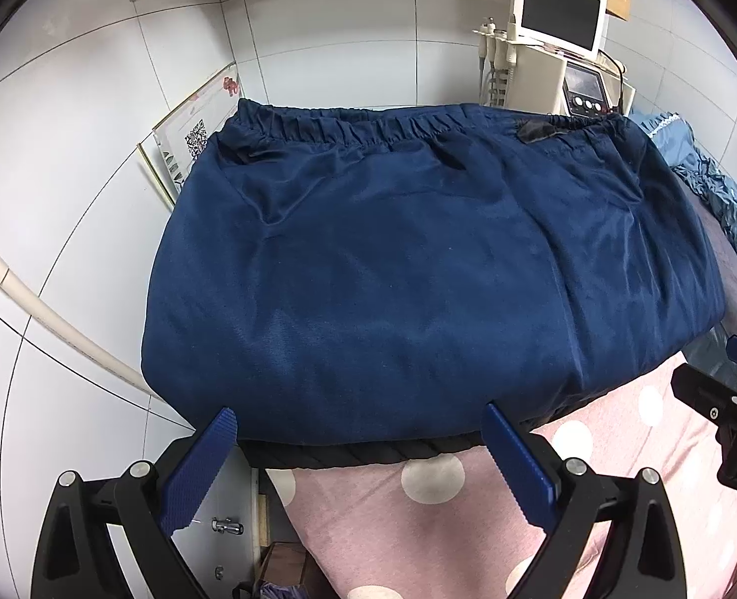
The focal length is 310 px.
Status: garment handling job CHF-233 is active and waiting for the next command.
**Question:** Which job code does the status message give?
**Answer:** The job code is CHF-233.

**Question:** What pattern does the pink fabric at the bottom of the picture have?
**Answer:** Pale polka dots

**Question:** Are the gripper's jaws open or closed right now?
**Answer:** Open

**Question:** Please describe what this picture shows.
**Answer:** Two black gripper fingers with blue pads reach toward a large navy blue garment with a gathered edge, in a white-tiled room with a pink cloth below it and a machine with a screen behind it.

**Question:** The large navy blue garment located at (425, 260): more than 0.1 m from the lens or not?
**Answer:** yes

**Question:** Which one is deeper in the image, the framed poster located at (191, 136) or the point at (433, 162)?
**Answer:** framed poster located at (191, 136)

